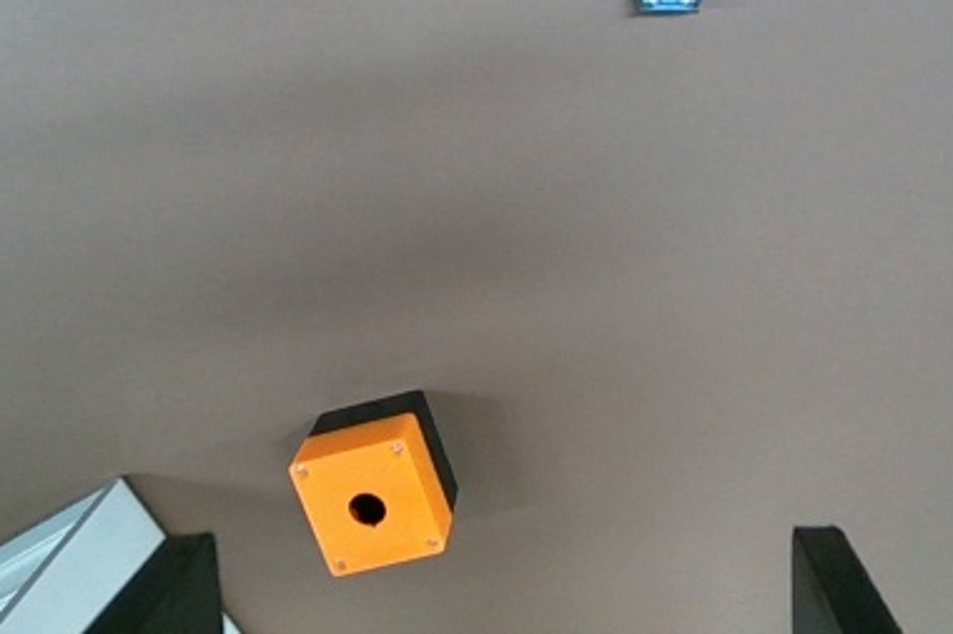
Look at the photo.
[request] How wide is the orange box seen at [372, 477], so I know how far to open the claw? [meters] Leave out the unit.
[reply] 0.088
